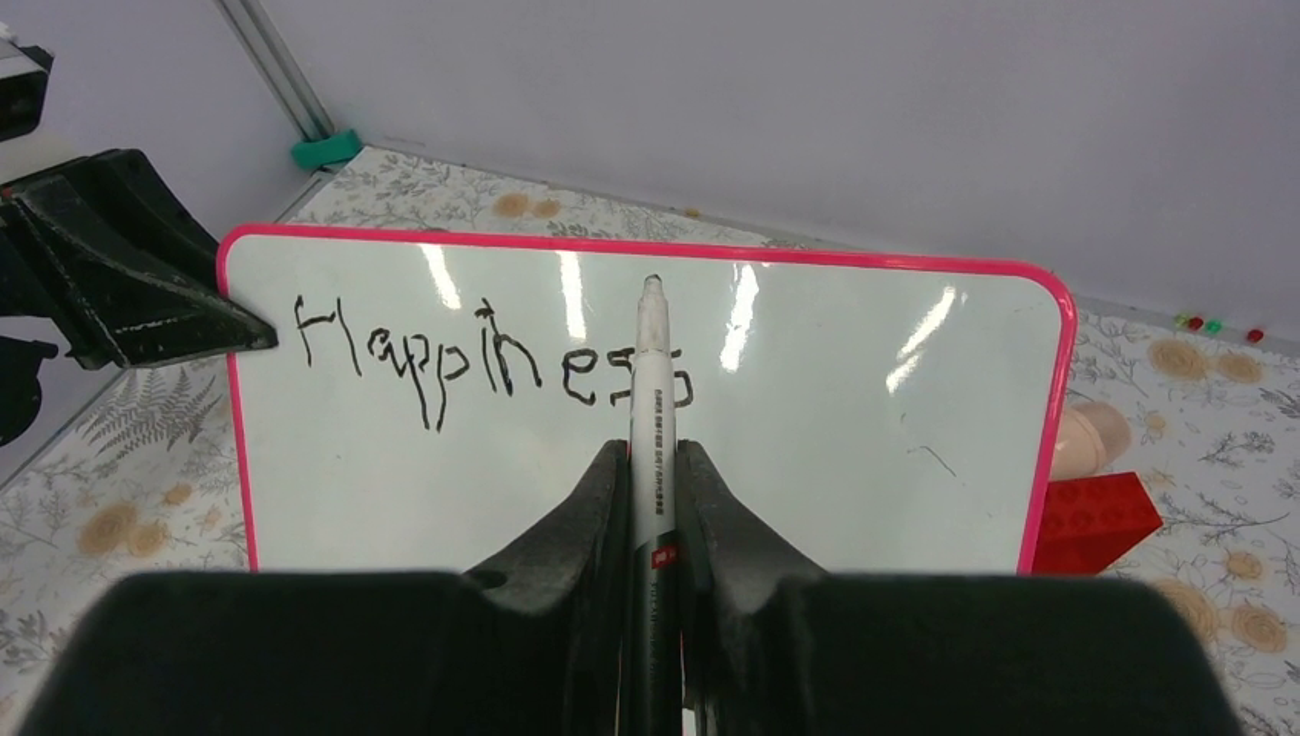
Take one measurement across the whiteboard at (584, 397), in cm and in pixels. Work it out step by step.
Actual span ≈ 41.7 cm
Edges: (235, 397), (1059, 399)
Span in the image = √((1059 - 235)² + (399 - 397)²) = 824 px
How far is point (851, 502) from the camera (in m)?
0.300
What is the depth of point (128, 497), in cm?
54.3
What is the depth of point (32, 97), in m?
0.312
